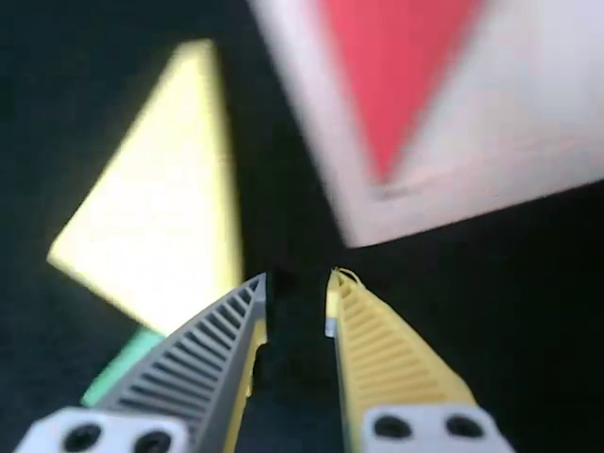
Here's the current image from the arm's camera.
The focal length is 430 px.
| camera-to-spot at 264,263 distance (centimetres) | 11.9 |
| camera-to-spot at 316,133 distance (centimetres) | 10.5 |
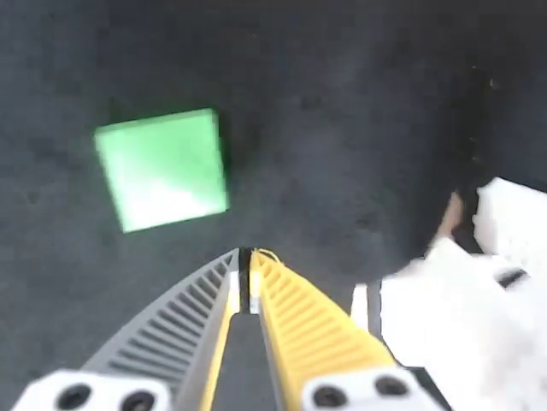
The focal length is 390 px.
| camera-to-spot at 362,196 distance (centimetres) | 16.2 |
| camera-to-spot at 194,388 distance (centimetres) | 7.9 |
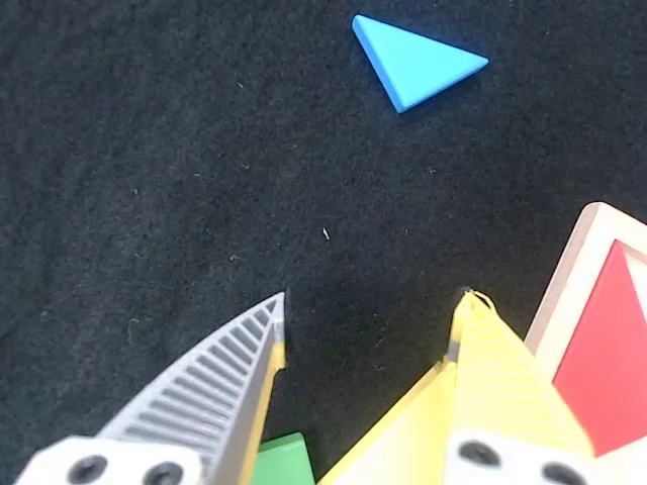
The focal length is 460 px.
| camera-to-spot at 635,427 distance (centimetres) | 15.4 |
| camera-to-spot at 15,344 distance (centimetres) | 14.2 |
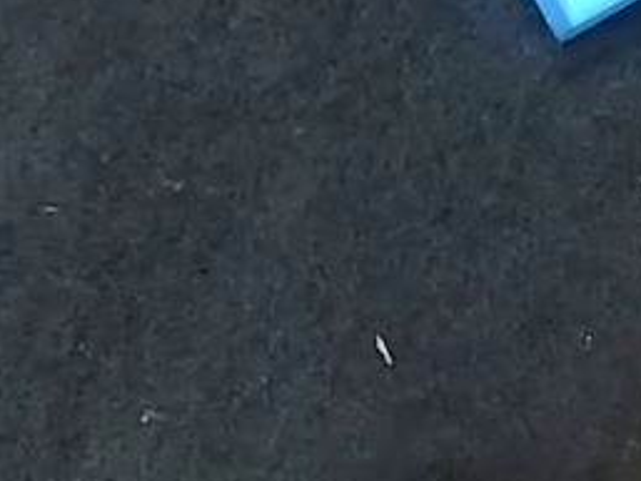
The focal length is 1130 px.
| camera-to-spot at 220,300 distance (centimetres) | 14.7 |
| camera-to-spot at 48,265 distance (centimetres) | 14.7 |
